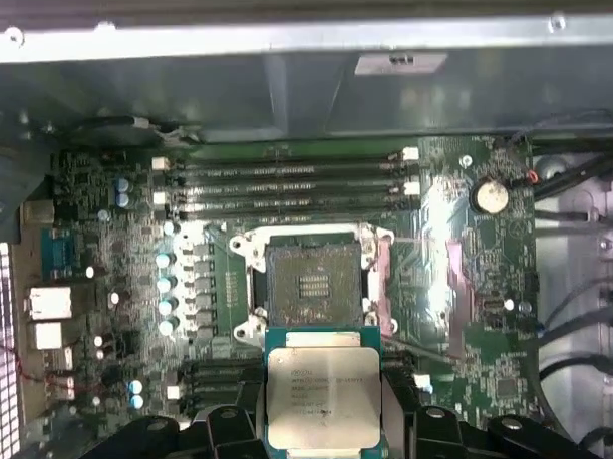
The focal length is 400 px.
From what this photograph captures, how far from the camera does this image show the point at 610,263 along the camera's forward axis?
26.8 centimetres

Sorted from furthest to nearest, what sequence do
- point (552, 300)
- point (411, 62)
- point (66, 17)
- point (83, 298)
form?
point (552, 300), point (83, 298), point (411, 62), point (66, 17)

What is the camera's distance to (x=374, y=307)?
24.8 centimetres

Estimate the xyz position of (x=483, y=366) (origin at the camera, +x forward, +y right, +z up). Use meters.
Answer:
(0.256, 0.114, -0.088)

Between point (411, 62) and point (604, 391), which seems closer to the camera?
point (411, 62)

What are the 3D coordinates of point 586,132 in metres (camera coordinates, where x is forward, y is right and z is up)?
(0.260, 0.183, 0.063)

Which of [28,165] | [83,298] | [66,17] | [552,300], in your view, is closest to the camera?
[66,17]

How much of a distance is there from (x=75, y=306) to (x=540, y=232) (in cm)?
29.9

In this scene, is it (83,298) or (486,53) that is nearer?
(486,53)

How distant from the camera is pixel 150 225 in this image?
0.248m

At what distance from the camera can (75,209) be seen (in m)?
0.246

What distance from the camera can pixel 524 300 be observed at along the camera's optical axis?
0.256 m

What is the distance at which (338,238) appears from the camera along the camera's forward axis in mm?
249

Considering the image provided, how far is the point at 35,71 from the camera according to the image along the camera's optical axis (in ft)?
0.350

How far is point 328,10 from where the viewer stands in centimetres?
10.0

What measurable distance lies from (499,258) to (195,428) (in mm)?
219

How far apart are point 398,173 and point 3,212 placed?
212mm

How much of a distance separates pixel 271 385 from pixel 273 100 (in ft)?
0.385

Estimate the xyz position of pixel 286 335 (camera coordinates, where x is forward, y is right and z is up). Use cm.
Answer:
(14.8, -0.8, -4.0)

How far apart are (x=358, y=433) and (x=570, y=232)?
8.56 inches

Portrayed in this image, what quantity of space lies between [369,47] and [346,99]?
78mm

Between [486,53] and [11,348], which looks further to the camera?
[11,348]

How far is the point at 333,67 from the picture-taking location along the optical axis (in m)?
0.140
